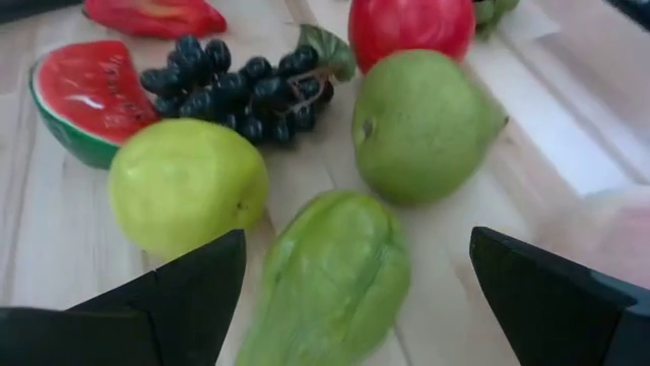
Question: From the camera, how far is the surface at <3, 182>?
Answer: 23.1 cm or so.

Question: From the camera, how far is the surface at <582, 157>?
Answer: 20.4 cm or so.

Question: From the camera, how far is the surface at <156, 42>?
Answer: 29.3 cm or so.

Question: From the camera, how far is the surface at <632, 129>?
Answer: 21.1 cm or so.

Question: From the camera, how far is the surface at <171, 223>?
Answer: 14.6 cm or so.

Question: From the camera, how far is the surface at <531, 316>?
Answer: 7.9 cm or so.

